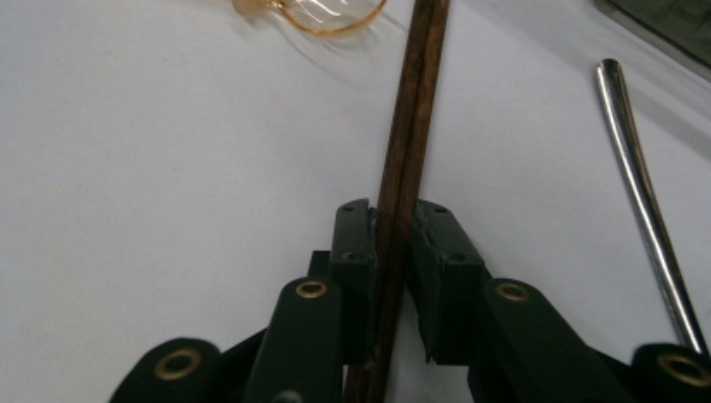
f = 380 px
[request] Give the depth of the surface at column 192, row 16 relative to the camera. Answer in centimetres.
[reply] 14.8cm
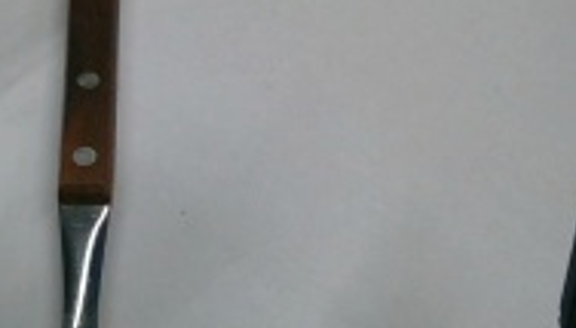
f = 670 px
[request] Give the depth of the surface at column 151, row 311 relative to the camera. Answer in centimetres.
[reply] 14.8cm
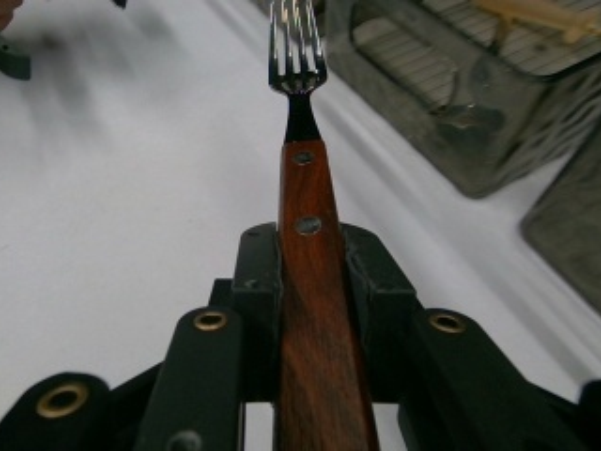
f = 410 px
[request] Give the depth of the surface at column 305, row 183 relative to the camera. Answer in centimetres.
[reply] 11.8cm
